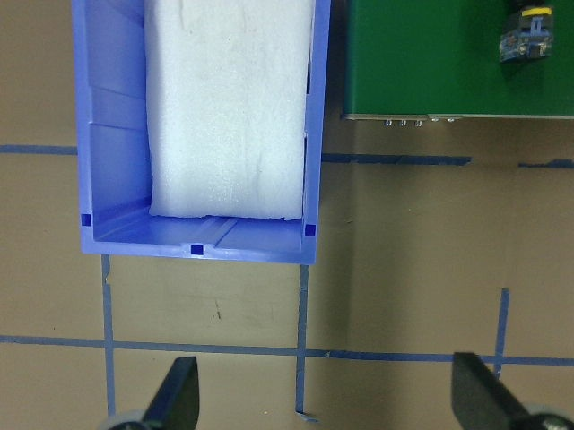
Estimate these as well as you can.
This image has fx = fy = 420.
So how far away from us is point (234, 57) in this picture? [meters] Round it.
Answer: 0.43 meters
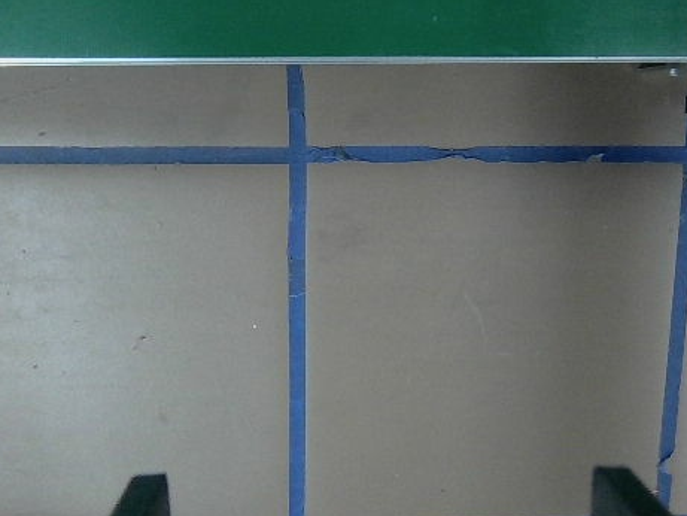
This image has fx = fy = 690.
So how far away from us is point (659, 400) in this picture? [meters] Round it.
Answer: 0.46 meters
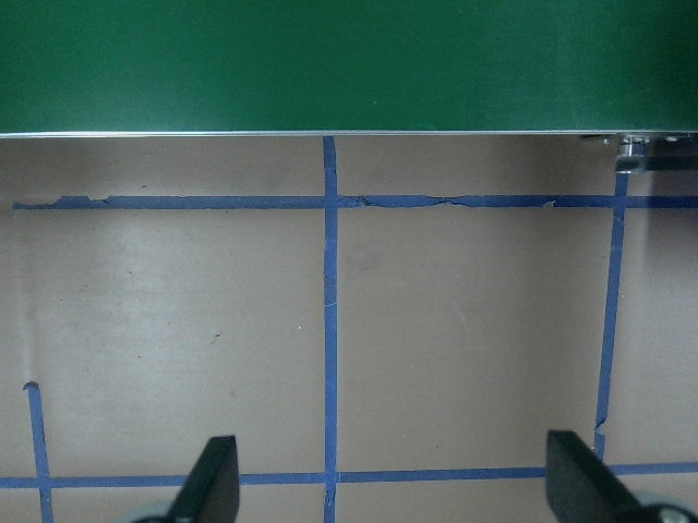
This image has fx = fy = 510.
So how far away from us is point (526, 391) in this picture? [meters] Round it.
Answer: 0.45 meters
